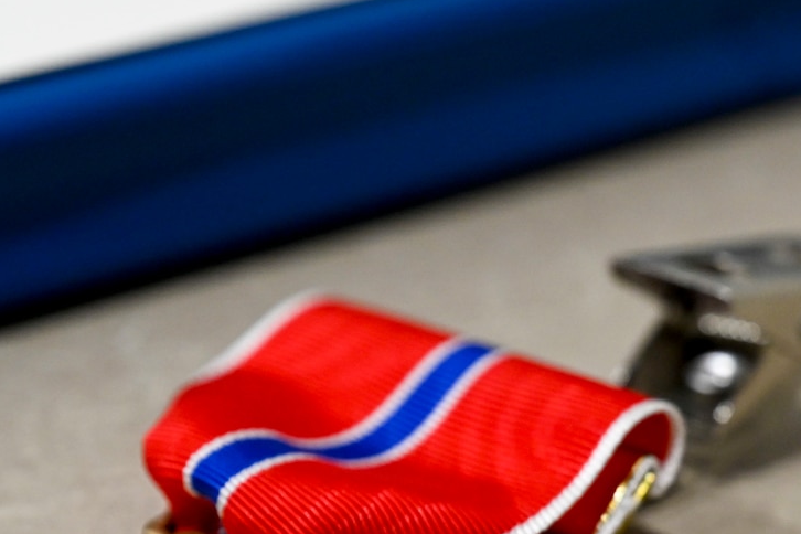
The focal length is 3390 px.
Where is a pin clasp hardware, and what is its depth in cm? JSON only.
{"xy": [741, 324], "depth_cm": 30.6}
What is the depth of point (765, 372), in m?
0.307
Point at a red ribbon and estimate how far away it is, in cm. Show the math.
Position in the image: (402, 457)
Opposite edges: (146, 439), (671, 474)
Size in pixels = √((671 - 146)² + (474 - 439)²) = 526 px
Actual size ≈ 4.4 cm
Depth = focal length × actual size / size in pixels = 3390 × 4.4 / 526 = 28.4 cm
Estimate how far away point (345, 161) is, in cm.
35.3
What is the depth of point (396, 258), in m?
0.354
